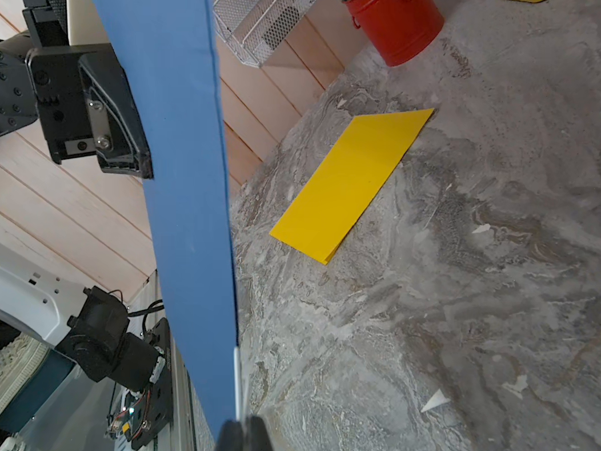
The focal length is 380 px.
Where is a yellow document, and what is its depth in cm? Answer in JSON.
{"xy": [360, 162], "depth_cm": 49.4}
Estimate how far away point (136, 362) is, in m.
0.53
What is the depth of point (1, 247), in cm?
46.9
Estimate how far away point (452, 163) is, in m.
0.37
